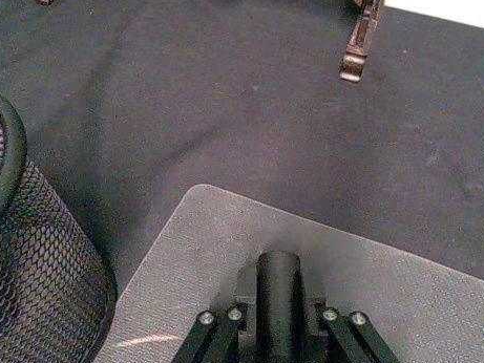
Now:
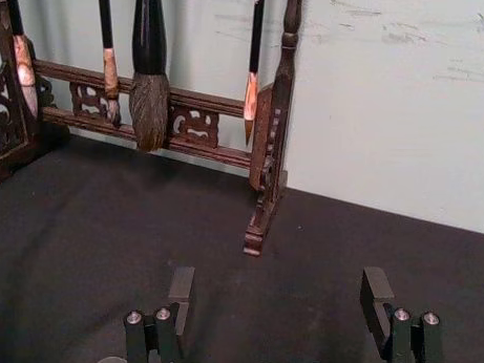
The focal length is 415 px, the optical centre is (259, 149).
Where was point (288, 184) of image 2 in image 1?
[387, 1]
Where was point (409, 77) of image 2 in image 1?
out of view
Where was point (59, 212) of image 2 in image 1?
[122, 33]
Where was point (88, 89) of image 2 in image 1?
out of view
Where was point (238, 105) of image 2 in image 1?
out of view
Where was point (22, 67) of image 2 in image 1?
out of view
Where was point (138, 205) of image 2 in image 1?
[210, 24]
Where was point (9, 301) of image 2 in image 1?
[85, 125]
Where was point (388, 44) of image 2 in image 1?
out of view
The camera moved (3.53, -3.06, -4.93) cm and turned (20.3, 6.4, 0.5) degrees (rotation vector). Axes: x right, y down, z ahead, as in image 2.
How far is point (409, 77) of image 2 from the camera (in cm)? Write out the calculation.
In image 1: out of view, so can't triangulate
Depth by eye ≈ 32.8 cm
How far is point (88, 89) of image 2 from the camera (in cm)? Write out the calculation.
In image 1: out of view, so can't triangulate
Depth by eye ≈ 36.9 cm
